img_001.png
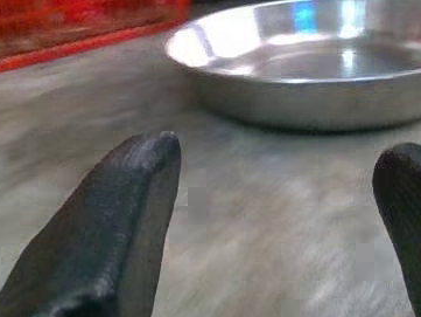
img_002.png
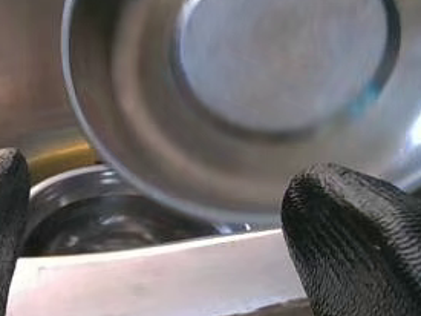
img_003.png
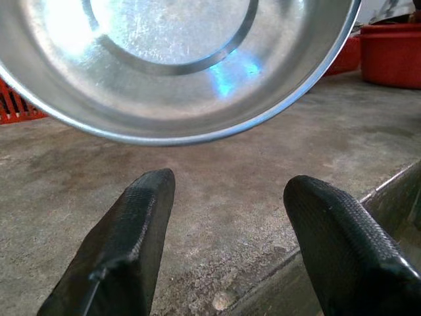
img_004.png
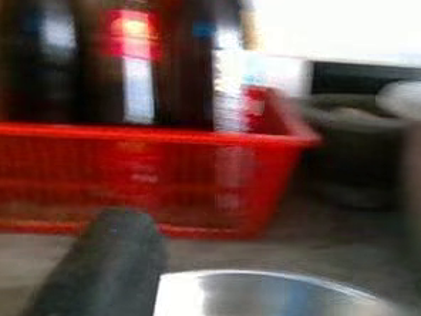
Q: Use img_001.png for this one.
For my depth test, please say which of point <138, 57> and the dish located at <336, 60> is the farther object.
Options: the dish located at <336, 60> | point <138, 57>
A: point <138, 57>
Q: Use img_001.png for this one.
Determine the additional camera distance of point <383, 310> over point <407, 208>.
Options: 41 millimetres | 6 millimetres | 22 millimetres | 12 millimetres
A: 41 millimetres
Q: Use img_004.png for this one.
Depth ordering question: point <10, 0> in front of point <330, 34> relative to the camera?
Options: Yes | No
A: Yes
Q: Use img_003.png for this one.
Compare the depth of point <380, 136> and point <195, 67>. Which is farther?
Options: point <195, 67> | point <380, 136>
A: point <380, 136>
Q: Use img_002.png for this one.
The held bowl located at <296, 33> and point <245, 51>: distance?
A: 23 millimetres
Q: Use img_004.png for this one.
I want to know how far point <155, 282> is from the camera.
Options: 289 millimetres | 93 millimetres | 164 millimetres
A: 93 millimetres
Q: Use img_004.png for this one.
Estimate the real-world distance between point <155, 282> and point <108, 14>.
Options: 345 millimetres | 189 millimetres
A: 345 millimetres
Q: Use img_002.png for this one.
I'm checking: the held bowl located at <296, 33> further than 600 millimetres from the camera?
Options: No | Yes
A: No
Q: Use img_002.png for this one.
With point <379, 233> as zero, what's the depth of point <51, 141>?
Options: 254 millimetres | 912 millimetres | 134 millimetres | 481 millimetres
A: 481 millimetres
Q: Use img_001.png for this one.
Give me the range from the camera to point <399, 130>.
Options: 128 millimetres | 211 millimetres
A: 211 millimetres
